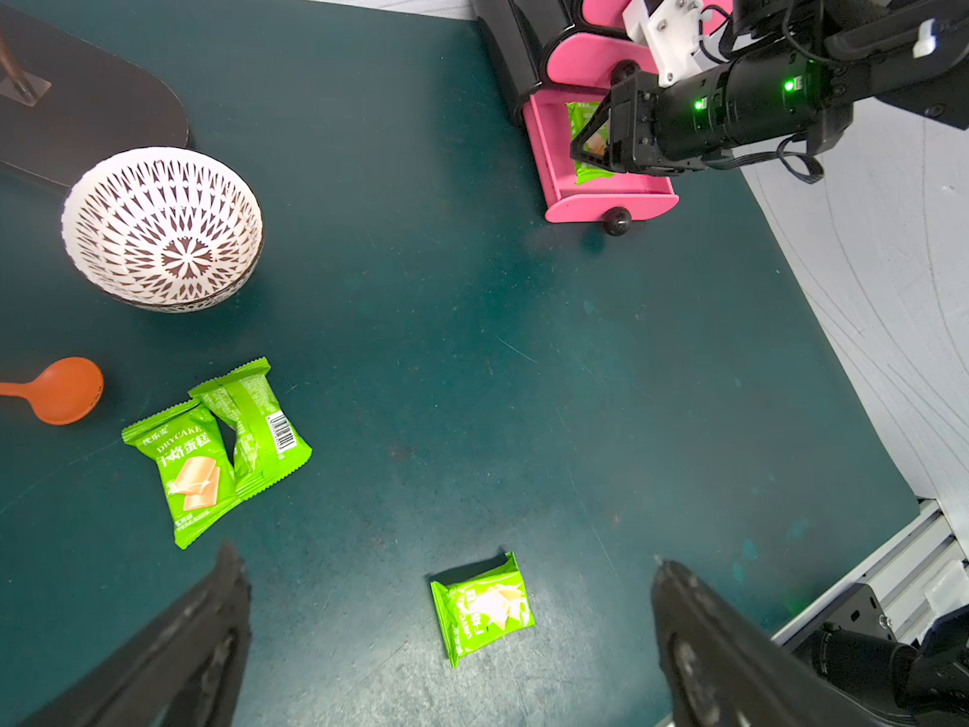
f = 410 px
> Is the orange spoon to the gripper's left or to its right?
Left.
> In this image, how far are the gripper's fingertips from the patterned bowl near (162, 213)?
33.7 centimetres.
> Question for the scene: gripper goes 20 centimetres ahead in its facing direction — is the orange spoon still beyond it?
No.
